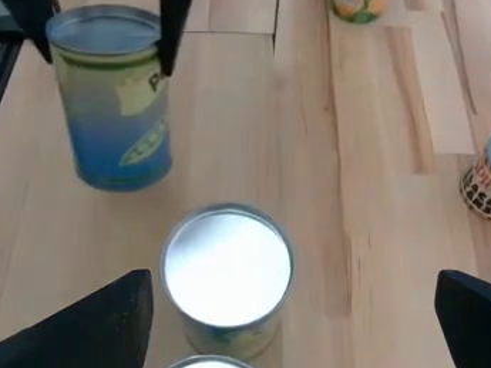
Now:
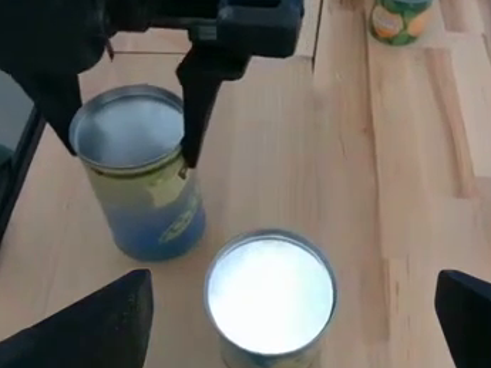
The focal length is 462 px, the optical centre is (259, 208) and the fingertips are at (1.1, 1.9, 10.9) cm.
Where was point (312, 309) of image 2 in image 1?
[270, 281]
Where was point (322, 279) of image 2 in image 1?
[280, 252]
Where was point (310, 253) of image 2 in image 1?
[269, 227]
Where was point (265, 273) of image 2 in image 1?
[223, 245]
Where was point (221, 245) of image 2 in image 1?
[181, 214]
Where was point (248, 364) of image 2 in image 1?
[207, 338]
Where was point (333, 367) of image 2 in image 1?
[294, 341]
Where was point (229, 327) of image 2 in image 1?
[185, 301]
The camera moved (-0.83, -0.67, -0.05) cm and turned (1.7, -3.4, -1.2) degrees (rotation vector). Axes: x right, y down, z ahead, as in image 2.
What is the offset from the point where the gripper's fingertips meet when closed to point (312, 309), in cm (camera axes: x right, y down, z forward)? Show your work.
Same point in image 1: (270, 281)
Lens distortion: small
Corrected for the turn = (270, 281) rotated by (-1.7, 3.4, 1.2) degrees = (296, 296)
Parallax in x = 296 − 312 = -16 px
Pixels from centre = 296 − 259 = 37 px
Depth = (focal length × move right − pixels from centre × move ahead) / parallax = (462 × (-0.83) − 37 × (-0.05)) / (-16) = (-383.46 − (-1.85)) / (-16) = -381.61 / (-16) = 23.9 cm
Right of the camera = (x − centre x) × depth / focal length = (312 − 259) × 23.9 / 462 = 2.7 cm
Down from the camera = (y − centre y) × depth / focal length = (309 − 208) × 23.9 / 462 = 5.2 cm
From the fingertips = (right, down, depth) − fingertips = (2.7, 5.2, 23.9) − (1.1, 1.9, 10.9) = (1.6, 3.3, 13.0) cm
Between the fingers? no
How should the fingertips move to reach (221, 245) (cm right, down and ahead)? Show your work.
Same point in image 1: (181, 214)
Lens distortion: too large to triangulate
Depth ≈ 35.7 cm
Right of the camera = (x − centre x) × depth / focal length = (221 − 259) × 35.7 / 462 = -2.9 cm
Down from the camera = (y − centre y) × depth / focal length = (245 − 208) × 35.7 / 462 = 2.9 cm
From the fingertips = (right, down, depth) − fingertips = (-2.9, 2.9, 35.7) − (1.1, 1.9, 10.9) = (-4.0, 1.0, 24.8) cm
Between the fingers? no
